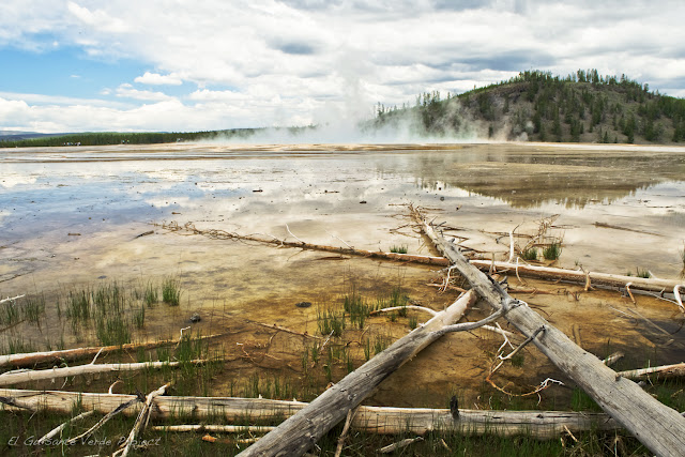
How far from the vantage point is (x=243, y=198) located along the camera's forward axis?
16.0 m

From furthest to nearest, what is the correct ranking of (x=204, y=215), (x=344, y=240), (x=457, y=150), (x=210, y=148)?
(x=210, y=148), (x=457, y=150), (x=204, y=215), (x=344, y=240)

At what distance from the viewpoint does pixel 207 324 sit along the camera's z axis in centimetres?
550

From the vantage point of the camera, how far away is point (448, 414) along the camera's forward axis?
3.28 meters

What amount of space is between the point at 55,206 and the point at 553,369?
15889 mm

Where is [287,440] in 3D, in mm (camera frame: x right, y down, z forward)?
(-355, 1364, 2811)

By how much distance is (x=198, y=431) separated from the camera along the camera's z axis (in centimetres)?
334

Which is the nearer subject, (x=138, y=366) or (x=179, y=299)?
(x=138, y=366)

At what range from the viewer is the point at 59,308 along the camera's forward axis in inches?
226

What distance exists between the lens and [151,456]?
3.11 metres

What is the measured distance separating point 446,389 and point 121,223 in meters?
10.6

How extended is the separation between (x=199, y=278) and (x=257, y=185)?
12.7 metres

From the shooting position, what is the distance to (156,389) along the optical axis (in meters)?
3.97

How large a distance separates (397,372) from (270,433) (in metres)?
1.84

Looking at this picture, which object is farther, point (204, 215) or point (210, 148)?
point (210, 148)

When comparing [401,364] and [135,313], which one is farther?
[135,313]

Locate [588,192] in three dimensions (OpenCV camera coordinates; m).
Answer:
(9.24, -1.37, 16.42)

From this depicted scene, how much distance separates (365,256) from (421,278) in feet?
4.98

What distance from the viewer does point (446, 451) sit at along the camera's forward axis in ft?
10.2

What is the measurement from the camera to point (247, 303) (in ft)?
20.4

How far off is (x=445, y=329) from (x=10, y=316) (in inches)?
212

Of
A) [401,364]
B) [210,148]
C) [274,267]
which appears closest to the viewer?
[401,364]

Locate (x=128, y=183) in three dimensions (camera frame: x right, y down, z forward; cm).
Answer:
(-1012, -213, 2070)
